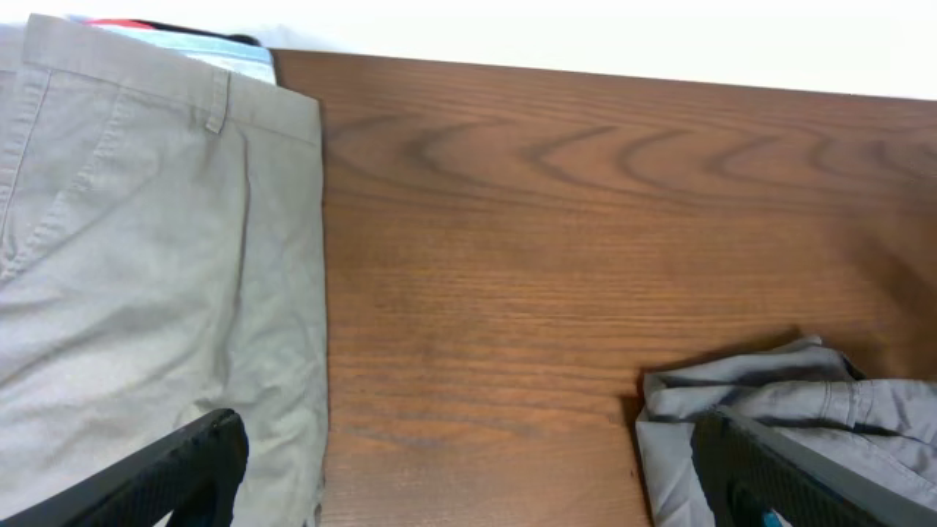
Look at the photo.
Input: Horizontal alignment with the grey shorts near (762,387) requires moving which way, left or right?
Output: right
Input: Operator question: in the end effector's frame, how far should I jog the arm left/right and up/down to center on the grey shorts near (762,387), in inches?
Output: 9.8 inches right and 7.9 inches down
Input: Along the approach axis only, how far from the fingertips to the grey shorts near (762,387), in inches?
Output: ~9.8 inches
